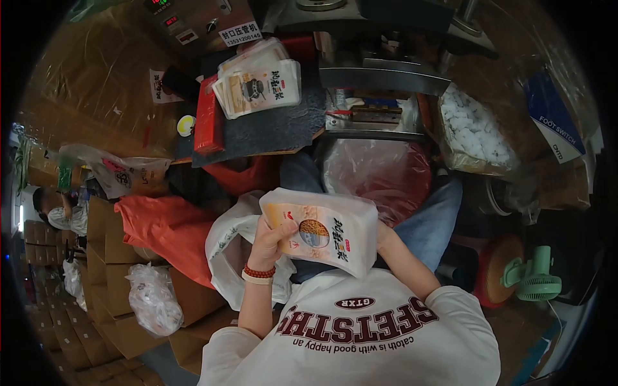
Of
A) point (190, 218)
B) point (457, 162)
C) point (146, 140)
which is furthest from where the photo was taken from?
point (190, 218)

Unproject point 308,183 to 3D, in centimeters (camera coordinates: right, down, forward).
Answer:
(0.3, -4.6, 56.6)

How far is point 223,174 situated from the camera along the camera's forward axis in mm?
680

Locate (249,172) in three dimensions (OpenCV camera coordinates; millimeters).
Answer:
(-200, -92, 661)

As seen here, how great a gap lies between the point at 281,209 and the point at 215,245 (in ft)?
0.893

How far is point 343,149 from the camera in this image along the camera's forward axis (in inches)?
23.90

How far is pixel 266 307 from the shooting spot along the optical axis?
0.356 m

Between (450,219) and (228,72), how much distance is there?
28.66 inches

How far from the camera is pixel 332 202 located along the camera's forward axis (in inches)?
10.15

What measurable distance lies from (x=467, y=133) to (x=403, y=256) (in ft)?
1.003

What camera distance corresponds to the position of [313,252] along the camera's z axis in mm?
307

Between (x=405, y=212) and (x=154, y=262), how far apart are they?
1154mm

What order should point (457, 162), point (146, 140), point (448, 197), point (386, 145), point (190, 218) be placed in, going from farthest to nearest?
point (386, 145) > point (190, 218) > point (448, 197) > point (146, 140) > point (457, 162)

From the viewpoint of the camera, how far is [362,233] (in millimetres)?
228

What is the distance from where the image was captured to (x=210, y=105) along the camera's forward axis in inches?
16.32

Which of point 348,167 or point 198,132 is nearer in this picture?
point 198,132

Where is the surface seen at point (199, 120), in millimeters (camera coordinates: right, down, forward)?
(-271, -199, 415)

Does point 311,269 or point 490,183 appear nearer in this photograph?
point 311,269

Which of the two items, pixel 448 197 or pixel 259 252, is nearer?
pixel 259 252

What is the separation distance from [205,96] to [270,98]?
18.5 centimetres

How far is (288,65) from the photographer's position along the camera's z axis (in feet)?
1.243

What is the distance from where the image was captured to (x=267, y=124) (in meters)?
0.433

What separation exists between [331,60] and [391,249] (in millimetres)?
334
